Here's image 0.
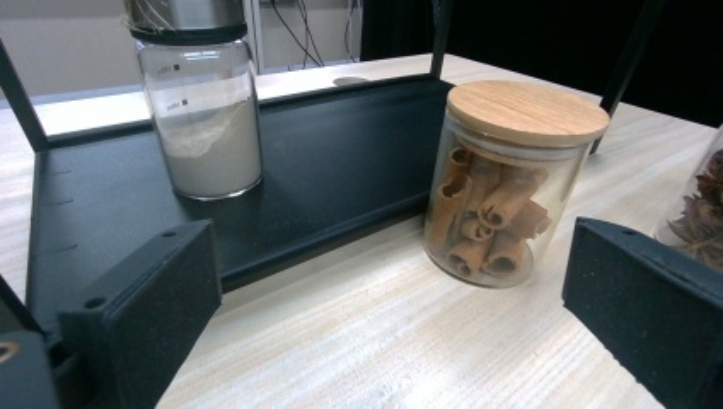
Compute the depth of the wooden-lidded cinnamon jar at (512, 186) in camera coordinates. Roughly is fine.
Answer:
Around 18 centimeters
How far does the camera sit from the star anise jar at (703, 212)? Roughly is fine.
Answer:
Around 23 centimeters
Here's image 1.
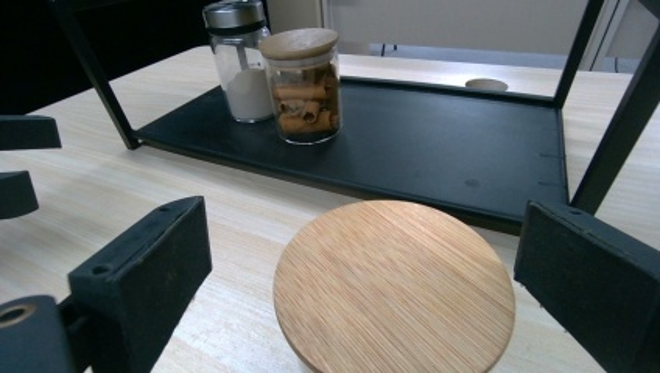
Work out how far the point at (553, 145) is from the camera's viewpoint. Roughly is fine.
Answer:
Around 31 centimeters
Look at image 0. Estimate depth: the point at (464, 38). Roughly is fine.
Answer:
Around 104 centimeters
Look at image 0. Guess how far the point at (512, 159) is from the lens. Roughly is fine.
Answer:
Around 17 centimeters
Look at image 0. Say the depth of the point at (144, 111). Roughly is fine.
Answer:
Around 40 centimeters
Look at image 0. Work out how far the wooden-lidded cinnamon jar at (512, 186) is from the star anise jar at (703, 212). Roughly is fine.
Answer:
Around 14 centimeters
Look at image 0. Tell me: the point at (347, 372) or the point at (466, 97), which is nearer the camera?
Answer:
The point at (347, 372)
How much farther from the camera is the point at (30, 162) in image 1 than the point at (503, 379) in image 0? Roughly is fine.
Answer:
19 centimeters
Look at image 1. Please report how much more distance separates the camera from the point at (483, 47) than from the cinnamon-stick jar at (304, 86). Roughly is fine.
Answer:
Around 140 centimeters
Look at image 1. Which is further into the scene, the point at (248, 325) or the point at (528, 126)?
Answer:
The point at (528, 126)
